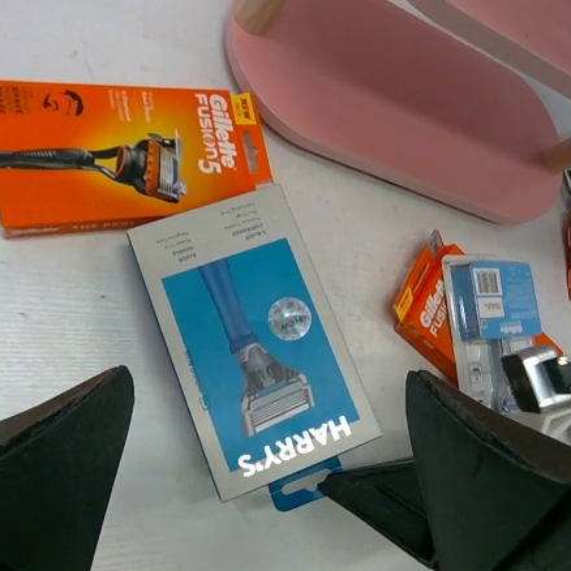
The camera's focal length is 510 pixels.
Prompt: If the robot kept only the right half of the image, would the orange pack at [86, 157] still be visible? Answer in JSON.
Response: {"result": "no"}

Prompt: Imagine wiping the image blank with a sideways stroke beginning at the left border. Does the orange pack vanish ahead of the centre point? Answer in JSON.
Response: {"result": "yes"}

